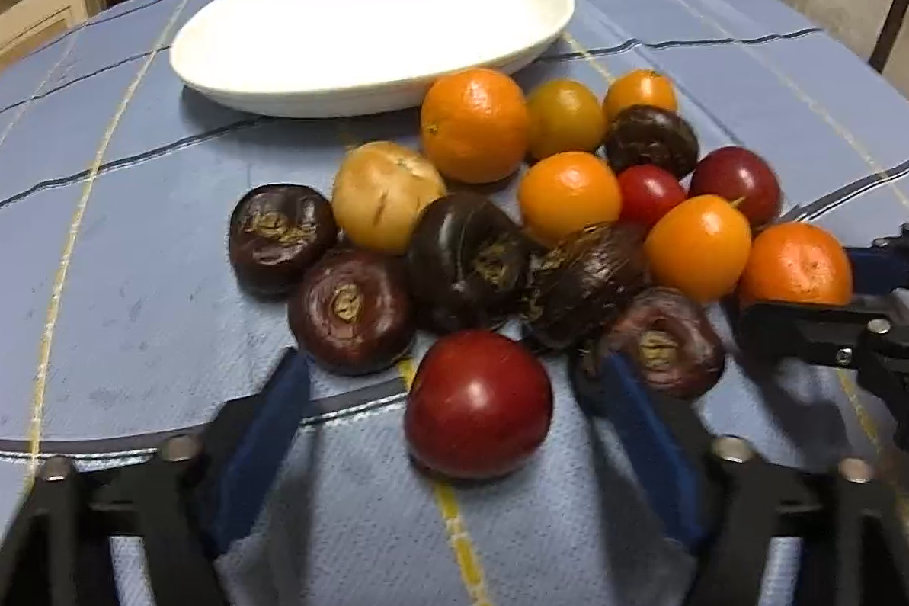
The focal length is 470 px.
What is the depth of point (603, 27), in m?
0.31
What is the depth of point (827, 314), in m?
0.10
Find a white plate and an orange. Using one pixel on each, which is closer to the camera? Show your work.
White plate: at (340, 33), depth ≈ 29.2 cm
Orange: at (472, 113), depth ≈ 16.9 cm
Compare the depths: 16.9 < 29.2
Answer: orange
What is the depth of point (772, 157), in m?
0.21
